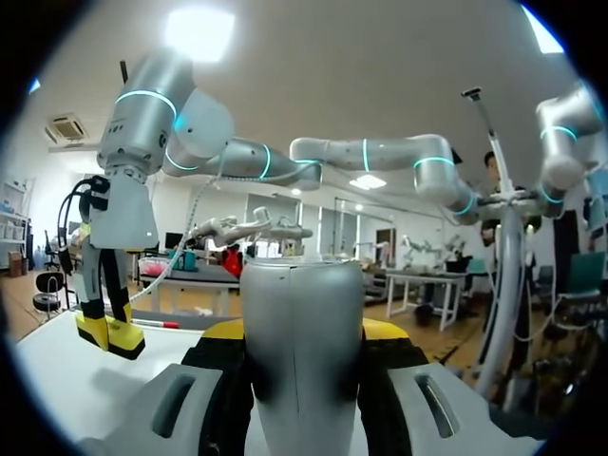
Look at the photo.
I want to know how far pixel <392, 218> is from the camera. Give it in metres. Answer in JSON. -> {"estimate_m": 4.735}
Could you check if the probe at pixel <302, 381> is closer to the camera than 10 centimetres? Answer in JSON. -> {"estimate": true}
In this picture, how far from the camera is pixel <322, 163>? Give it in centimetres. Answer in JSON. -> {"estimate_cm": 57.2}
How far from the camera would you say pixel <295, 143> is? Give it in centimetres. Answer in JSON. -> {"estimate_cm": 56.4}
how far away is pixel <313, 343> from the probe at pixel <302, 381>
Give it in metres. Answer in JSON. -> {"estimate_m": 0.019}
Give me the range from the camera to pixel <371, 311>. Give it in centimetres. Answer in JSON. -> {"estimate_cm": 334.5}
